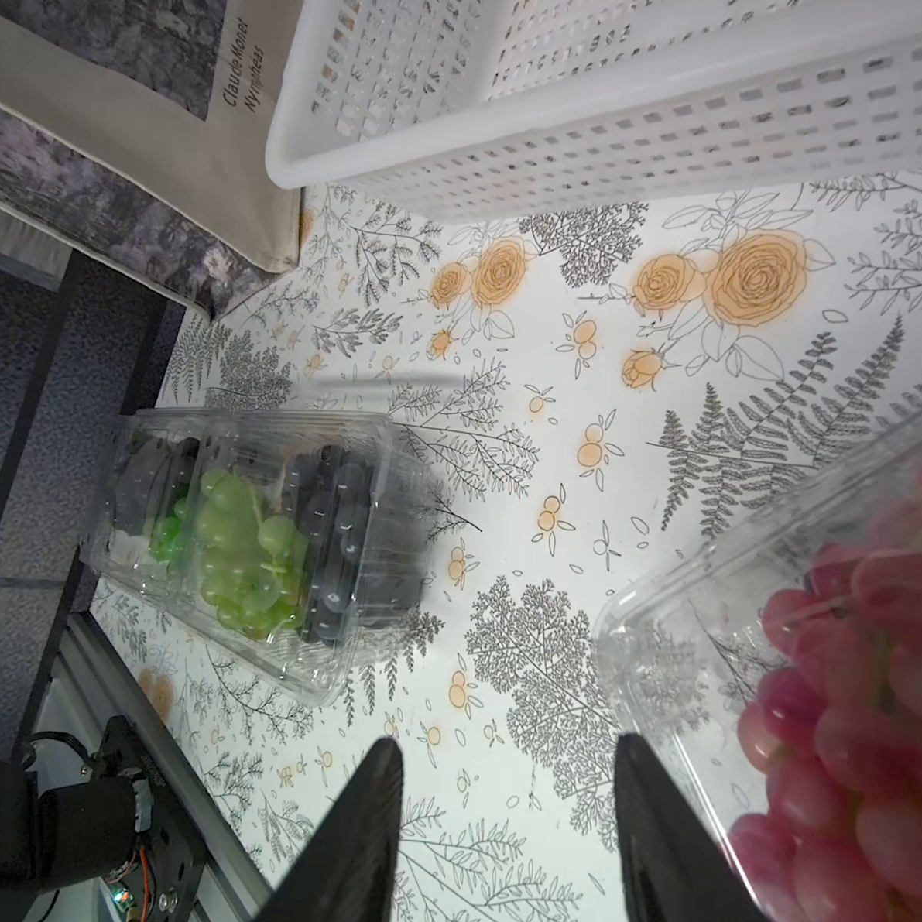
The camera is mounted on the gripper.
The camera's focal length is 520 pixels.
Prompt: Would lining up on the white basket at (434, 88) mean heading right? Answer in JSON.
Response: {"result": false}

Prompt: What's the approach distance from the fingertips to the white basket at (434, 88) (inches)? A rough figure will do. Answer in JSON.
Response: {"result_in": 13}

